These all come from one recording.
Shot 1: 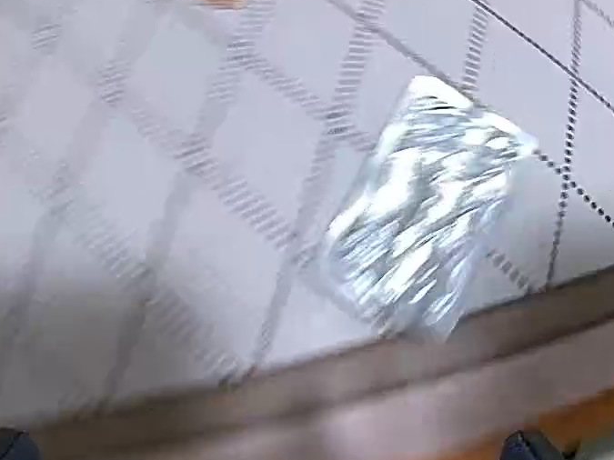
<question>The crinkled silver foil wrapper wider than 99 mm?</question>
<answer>Nope.</answer>
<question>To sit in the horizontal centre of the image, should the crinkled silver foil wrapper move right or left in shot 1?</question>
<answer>Left.</answer>
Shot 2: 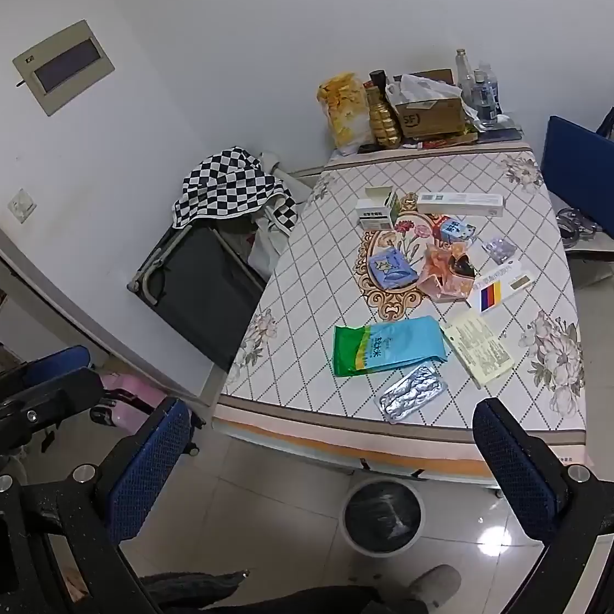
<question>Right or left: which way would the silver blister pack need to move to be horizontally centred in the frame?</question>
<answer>Left.</answer>
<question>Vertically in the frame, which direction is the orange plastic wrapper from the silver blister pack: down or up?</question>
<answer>Up.</answer>
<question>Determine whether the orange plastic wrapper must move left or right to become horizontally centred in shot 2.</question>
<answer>Left.</answer>
